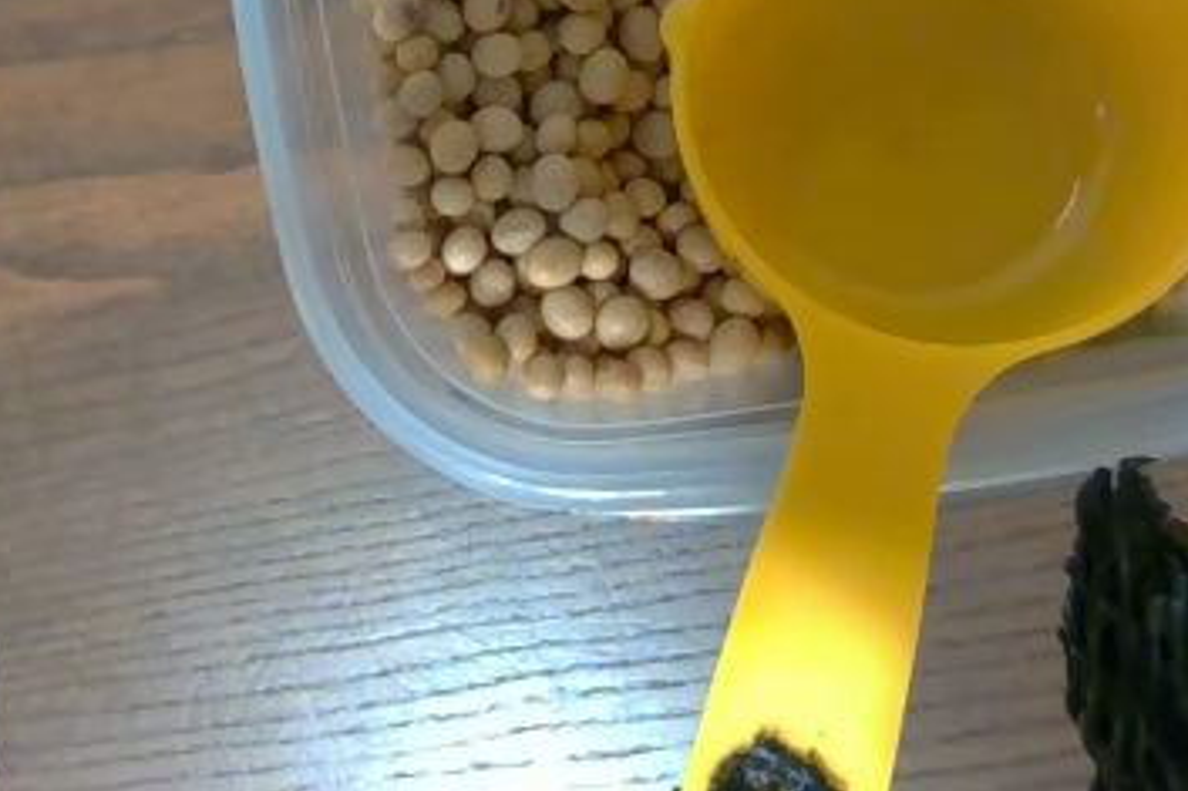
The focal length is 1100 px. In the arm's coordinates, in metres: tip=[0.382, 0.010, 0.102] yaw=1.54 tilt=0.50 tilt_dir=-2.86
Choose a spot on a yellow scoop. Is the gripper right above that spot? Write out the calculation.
Yellow scoop: at (977, 126)
Going straight down, the gripper lands at: (540, 530)
Gap right in the picture ≈ 0.057 m
Gap up in the picture ≈ 0.053 m
Picture right, in the arm's axes = (cos(yaw), sin(yaw)) = (cos(1.54), sin(1.54)) = (0.031, 1.000)
Picture up, in the arm's axes = (-sin(yaw), cos(yaw)) = (-1.000, 0.031)
Move = gap right × picture right + gap up × picture up = 0.057 × (0.031, 1.000) + 0.053 × (-1.000, 0.031) = (-0.051, 0.059) m
New position = tip + move = (0.382, 0.010) + (-0.051, 0.059) = (0.331, 0.069) m
Length of the move = √((-0.051)² + 0.059²) = 0.078 m
Lined up (within 0.02 m)? 0.078 ≥ 0.02, so no
